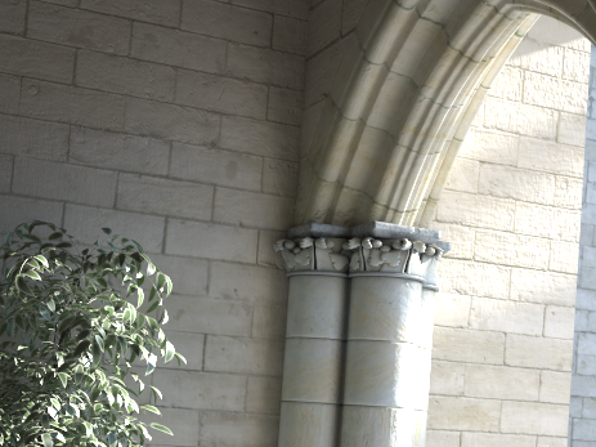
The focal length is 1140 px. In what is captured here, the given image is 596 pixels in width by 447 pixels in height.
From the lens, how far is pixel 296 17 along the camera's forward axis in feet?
14.5

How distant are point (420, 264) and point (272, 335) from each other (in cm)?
61

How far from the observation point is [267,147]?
430 centimetres

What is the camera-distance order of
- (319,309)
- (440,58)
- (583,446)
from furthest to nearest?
(583,446)
(319,309)
(440,58)

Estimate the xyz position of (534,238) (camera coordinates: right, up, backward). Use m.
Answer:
(0.98, -0.07, -4.74)

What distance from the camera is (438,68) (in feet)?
12.5

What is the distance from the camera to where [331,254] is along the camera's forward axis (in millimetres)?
4095

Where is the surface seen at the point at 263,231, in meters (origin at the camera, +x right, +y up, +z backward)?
(-0.13, -0.03, -4.25)

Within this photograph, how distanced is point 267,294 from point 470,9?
1.26 metres

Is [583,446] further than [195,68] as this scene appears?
Yes

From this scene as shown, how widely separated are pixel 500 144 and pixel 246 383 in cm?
147

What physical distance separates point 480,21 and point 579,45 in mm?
1447

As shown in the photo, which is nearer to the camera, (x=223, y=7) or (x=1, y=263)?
(x=1, y=263)

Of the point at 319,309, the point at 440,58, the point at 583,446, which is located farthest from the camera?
the point at 583,446

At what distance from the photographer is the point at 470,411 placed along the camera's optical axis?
4.52 meters

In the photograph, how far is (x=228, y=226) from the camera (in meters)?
4.19

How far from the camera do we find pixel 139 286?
374 cm

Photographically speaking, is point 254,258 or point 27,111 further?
point 254,258

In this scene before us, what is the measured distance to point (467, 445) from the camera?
449cm

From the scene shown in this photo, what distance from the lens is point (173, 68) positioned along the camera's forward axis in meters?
4.18

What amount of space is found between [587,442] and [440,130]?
3799mm

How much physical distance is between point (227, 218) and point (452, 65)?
99 centimetres

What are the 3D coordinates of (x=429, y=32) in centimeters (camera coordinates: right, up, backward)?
(43, 61, -382)
